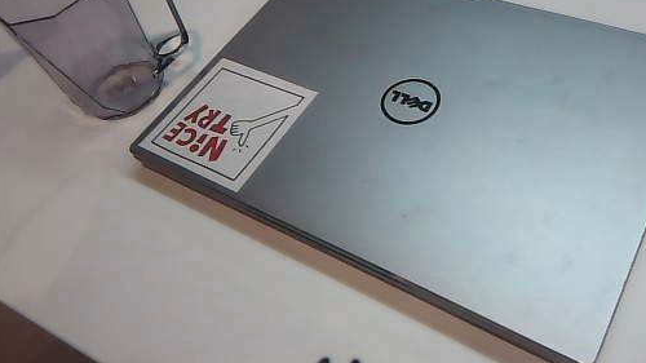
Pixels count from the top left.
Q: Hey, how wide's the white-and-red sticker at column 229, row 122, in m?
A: I'd estimate 0.089 m.
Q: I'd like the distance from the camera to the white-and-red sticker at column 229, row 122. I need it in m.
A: The depth is 0.406 m.
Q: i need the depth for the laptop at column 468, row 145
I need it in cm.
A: About 36.4 cm from the camera.
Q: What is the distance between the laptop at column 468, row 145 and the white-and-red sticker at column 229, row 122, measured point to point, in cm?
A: ~16.6 cm
